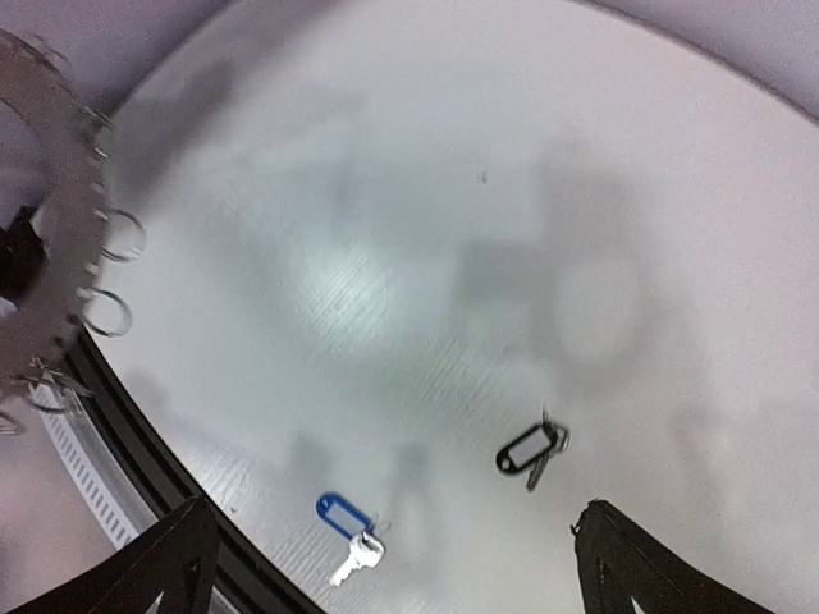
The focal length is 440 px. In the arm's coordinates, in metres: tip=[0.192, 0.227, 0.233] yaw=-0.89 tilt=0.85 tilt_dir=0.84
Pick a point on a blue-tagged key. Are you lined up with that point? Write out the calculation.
Blue-tagged key: pixel (334, 508)
Going straight down, the gripper lands at: (452, 494)
Gap right in the image ≈ -0.089 m
Gap up in the image ≈ -0.011 m
Image right, in the arm's axes = (cos(yaw), sin(yaw)) = (cos(-0.89), sin(-0.89)) = (0.629, -0.777)
Image up, in the arm's axes = (-sin(yaw), cos(yaw)) = (0.777, 0.629)
Move = gap right × image right + gap up × image up = -0.089 × (0.629, -0.777) + (-0.011) × (0.777, 0.629) = (-0.065, 0.062) m
New position = tip + move = (0.192, 0.227) + (-0.065, 0.062) = (0.127, 0.289) m
Distance to move = √((-0.065)² + 0.062²) = 0.090 m
Lined up (within 0.02 m)? 0.090 ≥ 0.02, so no
